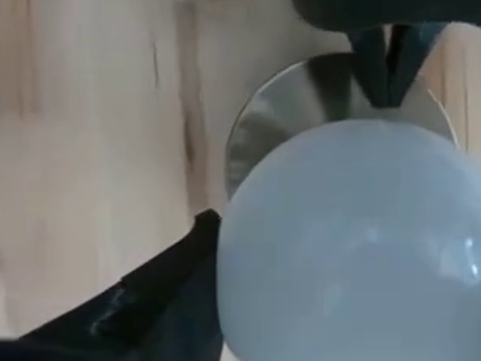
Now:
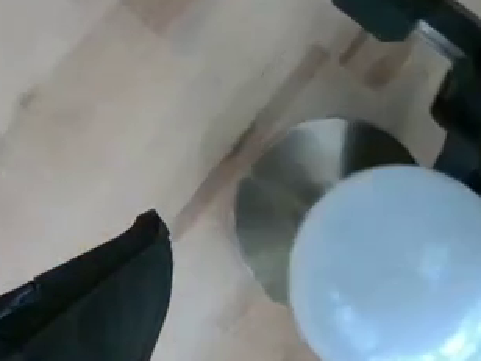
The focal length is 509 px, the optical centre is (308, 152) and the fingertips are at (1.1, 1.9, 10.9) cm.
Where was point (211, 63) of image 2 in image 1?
[106, 99]
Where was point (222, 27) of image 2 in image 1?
[86, 61]
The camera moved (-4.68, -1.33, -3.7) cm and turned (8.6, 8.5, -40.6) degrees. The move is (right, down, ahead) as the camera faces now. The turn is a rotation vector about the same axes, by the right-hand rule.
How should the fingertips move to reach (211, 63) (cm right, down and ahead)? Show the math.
Same point in image 1: (106, 99)
Lens distortion: small
With the camera's turn undone = (106, 99) rotated by (-8.6, -8.5, 40.6) degrees = (88, 19)
Parallax in x = 88 - 211 = -123 px
Pixels from centre = 88 - 308 = -220 px
Depth = (focal length * move right - pixels from centre * move ahead) / parallax = (509 * (-4.68) - (-220) * (-3.7)) / (-123) = (-2382.12 - 814) / (-123) = -3196.12 / (-123) = 26.0 cm
Right of the camera = (x - centre x) * depth / focal length = (211 - 308) * 26.0 / 509 = -5.0 cm
Down from the camera = (y - centre y) * depth / focal length = (63 - 152) * 26.0 / 509 = -4.5 cm
From the fingertips = (right, down, depth) - fingertips = (-5.0, -4.5, 26.0) - (1.1, 1.9, 10.9) = (-6.1, -6.4, 15.1) cm
Would closing now pinch that exact spot? no
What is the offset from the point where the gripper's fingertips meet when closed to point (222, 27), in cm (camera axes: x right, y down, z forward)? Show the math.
Same point in image 1: (86, 61)
Lens distortion: small
With the camera's turn undone = (86, 61) rotated by (-8.6, -8.5, 40.6) degrees = (100, -22)
Parallax in x = 100 - 222 = -122 px
Pixels from centre = 100 - 308 = -208 px
Depth = (focal length * move right - pixels from centre * move ahead) / parallax = (509 * (-4.68) - (-208) * (-3.7)) / (-122) = (-2382.12 - 769.6) / (-122) = -3151.72 / (-122) = 25.8 cm
Right of the camera = (x - centre x) * depth / focal length = (222 - 308) * 25.8 / 509 = -4.4 cm
Down from the camera = (y - centre y) * depth / focal length = (27 - 152) * 25.8 / 509 = -6.3 cm
From the fingertips = (right, down, depth) - fingertips = (-4.4, -6.3, 25.8) - (1.1, 1.9, 10.9) = (-5.5, -8.2, 14.9) cm
Would closing now pinch that exact spot? no
